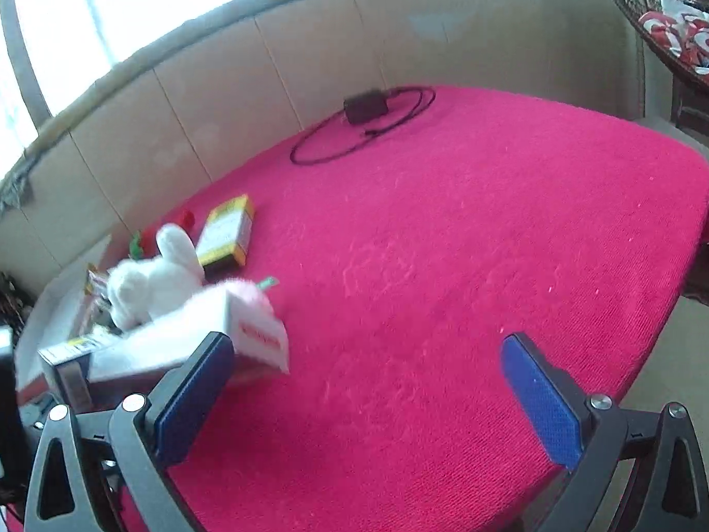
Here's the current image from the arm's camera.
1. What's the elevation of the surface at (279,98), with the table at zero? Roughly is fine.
Approx. 3 in.
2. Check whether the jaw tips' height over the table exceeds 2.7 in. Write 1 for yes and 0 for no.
0.
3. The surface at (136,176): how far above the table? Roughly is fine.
Approx. 4 in.
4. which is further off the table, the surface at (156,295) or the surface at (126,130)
The surface at (126,130).
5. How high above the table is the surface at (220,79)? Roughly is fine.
Approx. 7 in.
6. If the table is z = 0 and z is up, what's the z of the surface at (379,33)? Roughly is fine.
Approx. 5 in.
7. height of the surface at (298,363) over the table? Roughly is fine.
Approx. 0 in.
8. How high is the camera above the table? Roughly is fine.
Approx. 6 in.
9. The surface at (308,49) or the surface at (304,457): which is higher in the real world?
The surface at (308,49).
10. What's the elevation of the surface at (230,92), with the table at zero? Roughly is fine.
Approx. 5 in.
